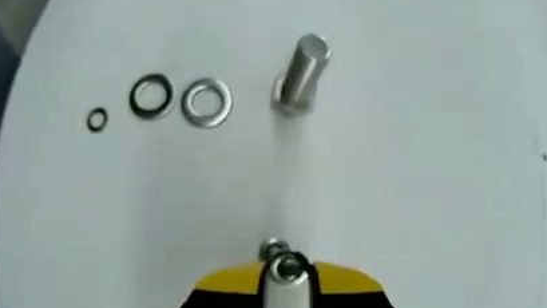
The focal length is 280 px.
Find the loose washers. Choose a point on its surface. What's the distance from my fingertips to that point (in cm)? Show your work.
Where the fingertips would meet: at (287, 269), depth ≈ 12.5 cm
Loose washers: at (206, 102), depth ≈ 19.1 cm
Forward = object depth − fingertip depth = 19.1 − 12.5 = 6.6 cm
Right of the fingertips ≈ -5.4 cm
Down from the fingertips ≈ -8.8 cm
Total distance = √(forward² + right² + down²) = √(6.6² + (-5.4)² + (-8.8)²) = 12.3 cm
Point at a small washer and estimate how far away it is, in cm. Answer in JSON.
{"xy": [286, 269], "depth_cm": 11.7}
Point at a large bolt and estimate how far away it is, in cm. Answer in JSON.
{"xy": [300, 74], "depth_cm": 15.2}
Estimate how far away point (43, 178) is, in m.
0.157
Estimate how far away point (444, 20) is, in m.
0.255
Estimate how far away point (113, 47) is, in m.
0.192
